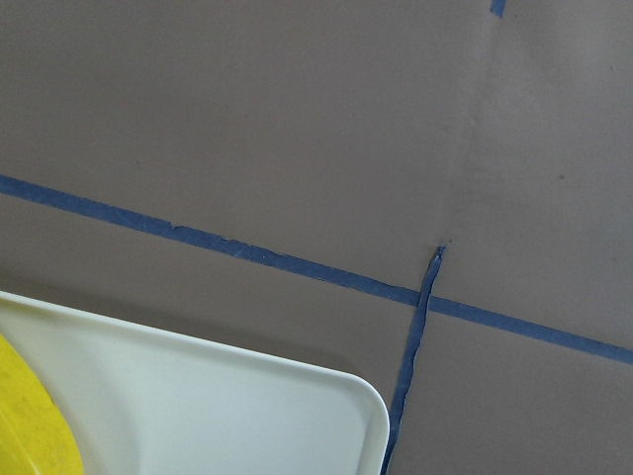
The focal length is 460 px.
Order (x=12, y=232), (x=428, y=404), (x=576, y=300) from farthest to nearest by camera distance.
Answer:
(x=576, y=300), (x=428, y=404), (x=12, y=232)

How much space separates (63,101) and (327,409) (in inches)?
9.57

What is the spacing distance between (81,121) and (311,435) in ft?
0.768

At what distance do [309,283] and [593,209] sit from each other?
213 mm

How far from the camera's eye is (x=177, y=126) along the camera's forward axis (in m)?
0.279

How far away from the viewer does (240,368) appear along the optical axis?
0.279 metres

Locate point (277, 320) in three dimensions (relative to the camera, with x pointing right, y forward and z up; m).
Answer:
(-0.025, 0.285, -0.050)

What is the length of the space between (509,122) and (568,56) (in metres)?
0.069

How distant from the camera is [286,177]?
29.0cm

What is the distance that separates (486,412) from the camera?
0.309 meters

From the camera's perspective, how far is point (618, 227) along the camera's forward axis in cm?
33.2

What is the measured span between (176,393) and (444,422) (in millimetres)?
172

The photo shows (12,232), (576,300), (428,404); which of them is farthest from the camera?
(576,300)

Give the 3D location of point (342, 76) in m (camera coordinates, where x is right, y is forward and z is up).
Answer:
(0.017, 0.298, 0.106)

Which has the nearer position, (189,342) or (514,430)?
(189,342)

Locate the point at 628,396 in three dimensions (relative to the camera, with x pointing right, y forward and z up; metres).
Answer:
(0.224, 0.329, -0.113)

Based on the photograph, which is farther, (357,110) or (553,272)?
(553,272)

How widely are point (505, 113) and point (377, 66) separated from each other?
0.315ft

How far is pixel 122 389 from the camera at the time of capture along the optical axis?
0.875 feet

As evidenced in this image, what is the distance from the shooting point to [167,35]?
280 mm

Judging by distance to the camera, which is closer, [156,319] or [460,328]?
[156,319]

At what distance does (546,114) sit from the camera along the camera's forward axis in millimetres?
324

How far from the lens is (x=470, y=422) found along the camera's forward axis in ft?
1.005
